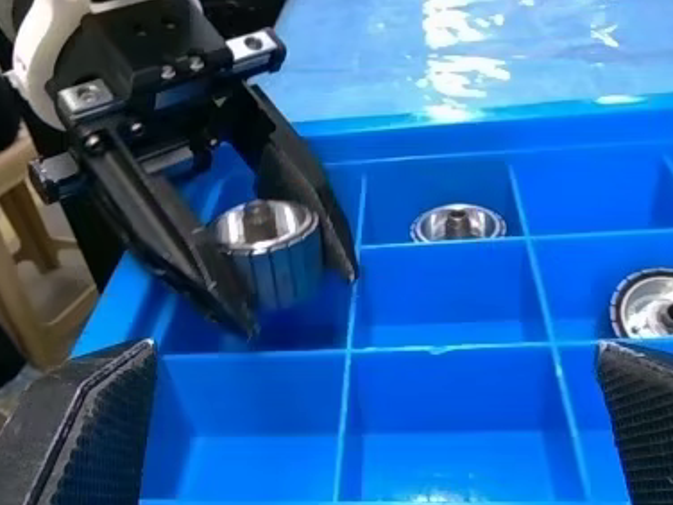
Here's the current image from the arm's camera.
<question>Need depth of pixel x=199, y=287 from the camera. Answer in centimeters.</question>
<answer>19.0 cm</answer>
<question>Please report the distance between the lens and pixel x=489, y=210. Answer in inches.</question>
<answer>9.7 in</answer>
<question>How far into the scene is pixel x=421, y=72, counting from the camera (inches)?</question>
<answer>18.2 in</answer>
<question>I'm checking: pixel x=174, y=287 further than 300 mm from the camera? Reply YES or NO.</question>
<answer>NO</answer>
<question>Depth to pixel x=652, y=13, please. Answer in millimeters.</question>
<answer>498 mm</answer>
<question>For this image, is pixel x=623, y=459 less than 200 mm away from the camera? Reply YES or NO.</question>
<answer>YES</answer>
